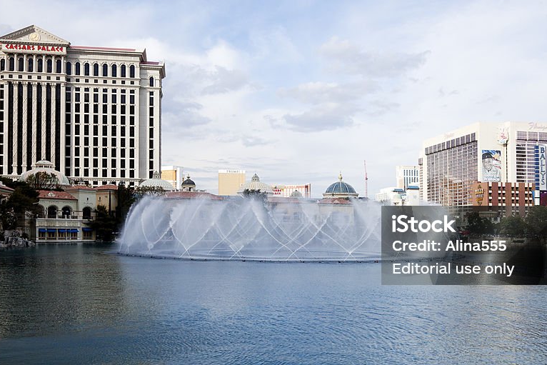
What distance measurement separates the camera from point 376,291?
4399cm

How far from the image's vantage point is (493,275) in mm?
57097

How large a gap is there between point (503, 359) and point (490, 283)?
25.1 meters

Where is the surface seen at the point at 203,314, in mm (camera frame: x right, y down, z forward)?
(-3864, 7380, 35612)

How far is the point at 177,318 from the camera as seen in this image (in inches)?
1358

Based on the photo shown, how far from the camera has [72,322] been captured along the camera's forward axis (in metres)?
32.9

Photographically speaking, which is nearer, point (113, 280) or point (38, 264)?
point (113, 280)

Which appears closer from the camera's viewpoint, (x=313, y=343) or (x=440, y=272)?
(x=313, y=343)

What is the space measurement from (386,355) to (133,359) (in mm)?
10467

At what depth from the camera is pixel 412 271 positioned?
5752cm

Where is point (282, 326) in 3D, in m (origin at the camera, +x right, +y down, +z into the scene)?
(0.47, 7.31, 32.23)

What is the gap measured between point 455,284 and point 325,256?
92.5 ft

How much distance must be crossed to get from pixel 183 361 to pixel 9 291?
75.9 ft

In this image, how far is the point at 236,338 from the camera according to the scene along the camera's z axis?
2977 cm

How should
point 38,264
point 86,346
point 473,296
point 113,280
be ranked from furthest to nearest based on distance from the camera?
point 38,264, point 113,280, point 473,296, point 86,346

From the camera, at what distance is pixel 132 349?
1088 inches

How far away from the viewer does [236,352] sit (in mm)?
27111

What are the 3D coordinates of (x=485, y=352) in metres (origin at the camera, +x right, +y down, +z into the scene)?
(9.10, 7.31, 26.73)

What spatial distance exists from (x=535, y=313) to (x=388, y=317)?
8.88 metres

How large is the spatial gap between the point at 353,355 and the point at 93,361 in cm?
1058

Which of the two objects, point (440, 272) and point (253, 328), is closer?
point (253, 328)

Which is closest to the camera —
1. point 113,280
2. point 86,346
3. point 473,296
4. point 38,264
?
point 86,346

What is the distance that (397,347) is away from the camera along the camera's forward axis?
1092 inches
